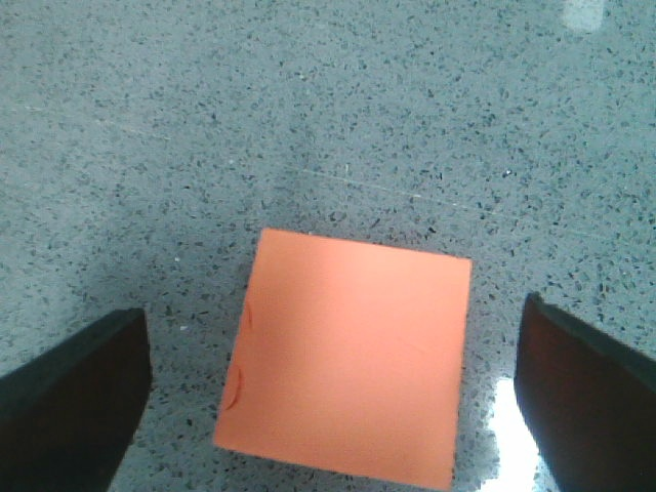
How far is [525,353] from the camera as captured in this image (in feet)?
0.315

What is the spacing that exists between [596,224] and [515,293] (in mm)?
44

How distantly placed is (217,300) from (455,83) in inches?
5.51

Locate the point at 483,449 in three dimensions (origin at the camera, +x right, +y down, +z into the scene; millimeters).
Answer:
(55, 80, 180)

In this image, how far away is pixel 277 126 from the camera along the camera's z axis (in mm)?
226

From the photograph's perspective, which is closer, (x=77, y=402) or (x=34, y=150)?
(x=77, y=402)

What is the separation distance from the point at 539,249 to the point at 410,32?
115 millimetres

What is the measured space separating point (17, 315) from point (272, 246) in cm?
12.9

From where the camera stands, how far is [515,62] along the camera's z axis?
0.745 feet

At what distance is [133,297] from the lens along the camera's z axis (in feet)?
0.674

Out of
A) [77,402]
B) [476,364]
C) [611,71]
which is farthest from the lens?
[611,71]

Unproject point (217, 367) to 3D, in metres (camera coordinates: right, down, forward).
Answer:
(-0.043, 0.056, 0.195)

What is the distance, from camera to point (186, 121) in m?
0.230

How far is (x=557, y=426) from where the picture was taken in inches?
3.37

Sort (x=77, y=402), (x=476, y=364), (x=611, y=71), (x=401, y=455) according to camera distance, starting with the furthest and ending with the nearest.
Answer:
1. (x=611, y=71)
2. (x=476, y=364)
3. (x=401, y=455)
4. (x=77, y=402)

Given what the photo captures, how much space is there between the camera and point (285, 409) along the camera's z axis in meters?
0.131

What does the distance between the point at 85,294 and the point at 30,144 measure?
7.9 centimetres

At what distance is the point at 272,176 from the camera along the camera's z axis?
218mm

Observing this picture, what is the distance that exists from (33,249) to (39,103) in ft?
0.237

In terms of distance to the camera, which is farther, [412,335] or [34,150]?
[34,150]

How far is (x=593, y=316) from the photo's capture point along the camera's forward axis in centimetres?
19.1

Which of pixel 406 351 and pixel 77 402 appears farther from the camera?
pixel 406 351

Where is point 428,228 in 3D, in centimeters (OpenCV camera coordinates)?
(4.1, 0.2, 20.6)
